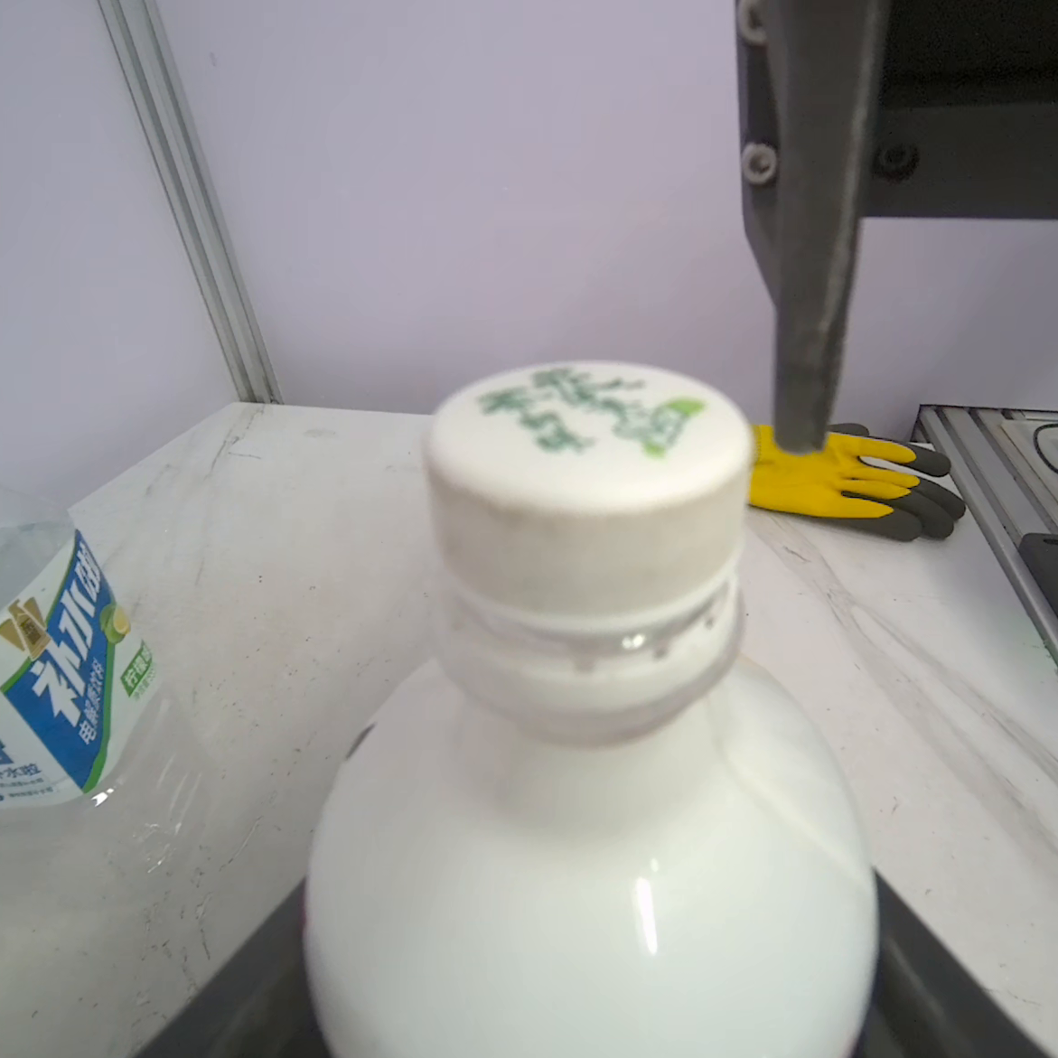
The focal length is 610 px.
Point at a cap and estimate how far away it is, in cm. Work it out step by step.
Position in the image: (588, 463)
Endpoints: (431, 497), (746, 497)
Size in the image = 746 − 431 = 315 px
Real size ≈ 2.7 cm
Distance from the camera = focal length × real size ÷ size in the image = 610 × 2.7 ÷ 315 = 5.2 cm
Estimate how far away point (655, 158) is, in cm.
52.8
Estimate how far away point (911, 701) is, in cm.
32.5
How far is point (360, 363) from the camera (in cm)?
68.2
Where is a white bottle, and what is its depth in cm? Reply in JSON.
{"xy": [588, 899], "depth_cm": 6.0}
